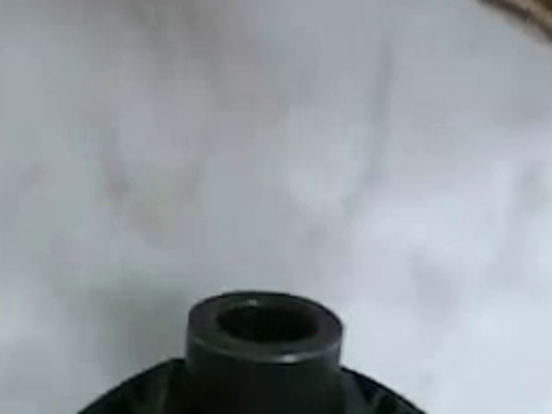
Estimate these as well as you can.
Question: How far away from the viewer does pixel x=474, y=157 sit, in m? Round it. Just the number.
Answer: 0.13

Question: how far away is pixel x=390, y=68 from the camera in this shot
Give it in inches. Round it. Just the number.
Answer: 5

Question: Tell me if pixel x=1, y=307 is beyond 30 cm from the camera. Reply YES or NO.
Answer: NO

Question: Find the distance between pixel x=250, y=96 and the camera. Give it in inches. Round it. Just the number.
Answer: 5

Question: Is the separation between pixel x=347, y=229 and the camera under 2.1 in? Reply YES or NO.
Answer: NO

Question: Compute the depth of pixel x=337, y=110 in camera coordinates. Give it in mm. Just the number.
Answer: 133

